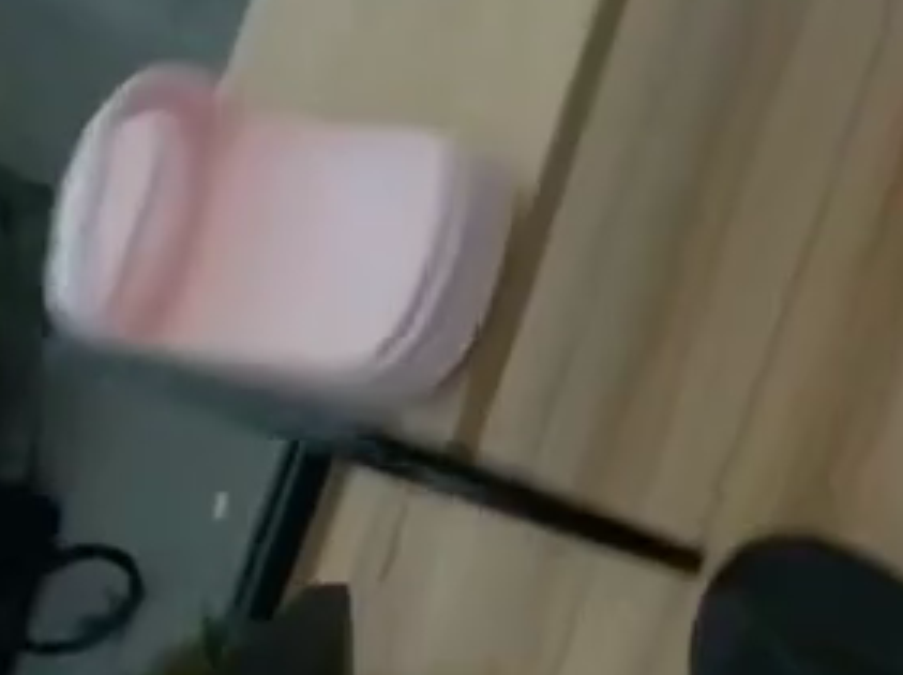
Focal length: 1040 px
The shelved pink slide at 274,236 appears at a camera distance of 33.2 centimetres.
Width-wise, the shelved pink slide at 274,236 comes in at 9.2 centimetres.
